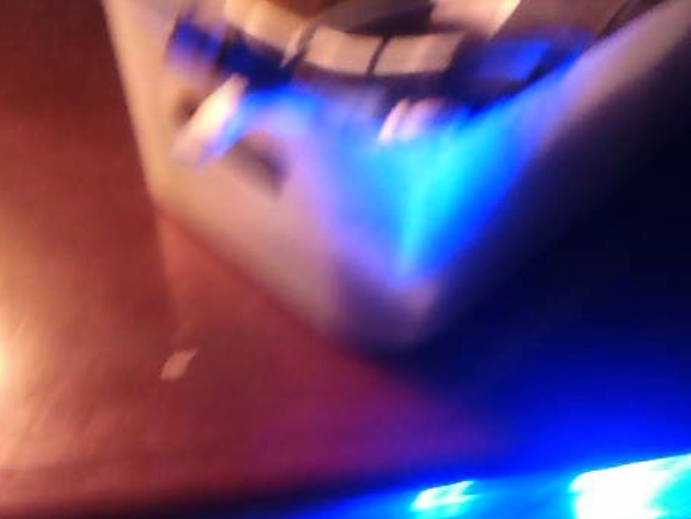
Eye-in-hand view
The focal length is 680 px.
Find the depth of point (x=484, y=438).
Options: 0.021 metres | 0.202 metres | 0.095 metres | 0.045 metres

0.202 metres

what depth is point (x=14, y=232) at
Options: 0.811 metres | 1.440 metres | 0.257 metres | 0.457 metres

0.257 metres

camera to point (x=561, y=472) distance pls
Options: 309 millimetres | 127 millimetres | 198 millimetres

198 millimetres

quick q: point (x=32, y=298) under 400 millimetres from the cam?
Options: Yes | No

Yes

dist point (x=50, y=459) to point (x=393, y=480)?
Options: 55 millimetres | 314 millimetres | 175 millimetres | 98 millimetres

98 millimetres

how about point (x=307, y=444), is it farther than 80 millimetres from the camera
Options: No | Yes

Yes

